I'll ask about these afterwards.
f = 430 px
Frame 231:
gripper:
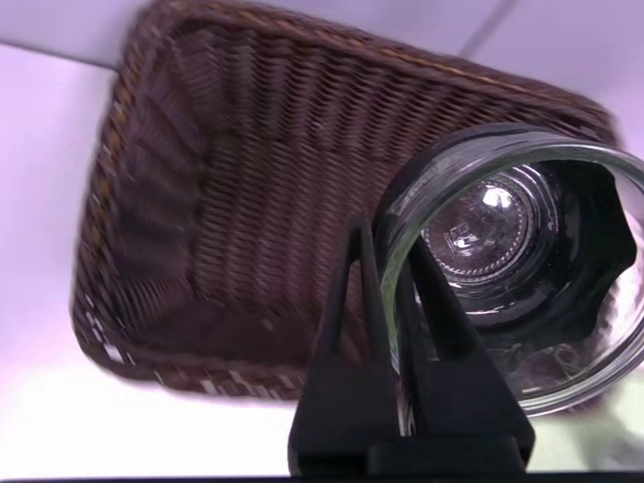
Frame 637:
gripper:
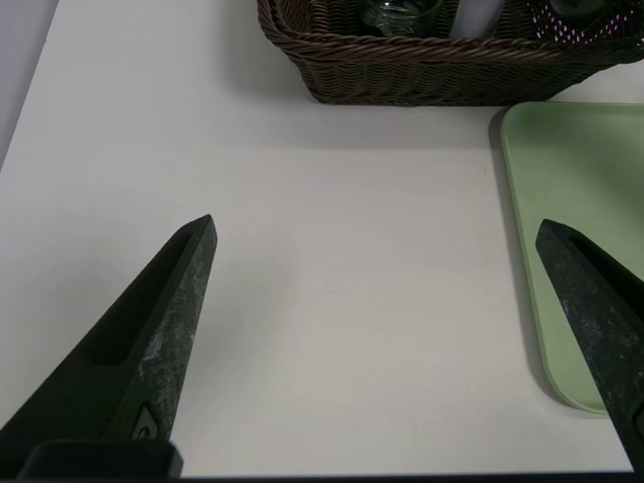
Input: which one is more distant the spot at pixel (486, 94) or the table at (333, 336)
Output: the spot at pixel (486, 94)
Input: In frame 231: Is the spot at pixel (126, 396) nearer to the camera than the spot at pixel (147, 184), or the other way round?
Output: the spot at pixel (147, 184)
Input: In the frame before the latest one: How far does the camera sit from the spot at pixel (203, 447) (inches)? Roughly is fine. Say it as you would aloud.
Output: eleven inches
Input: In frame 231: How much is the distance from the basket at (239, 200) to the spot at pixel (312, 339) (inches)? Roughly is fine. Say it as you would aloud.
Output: four inches
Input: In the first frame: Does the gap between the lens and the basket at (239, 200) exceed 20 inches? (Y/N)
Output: N
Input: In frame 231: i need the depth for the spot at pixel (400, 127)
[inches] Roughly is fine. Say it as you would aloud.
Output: twelve inches
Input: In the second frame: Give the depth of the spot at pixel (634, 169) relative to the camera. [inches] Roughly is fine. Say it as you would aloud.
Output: fifteen inches
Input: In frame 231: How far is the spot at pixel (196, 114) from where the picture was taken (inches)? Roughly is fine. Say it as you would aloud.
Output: eleven inches
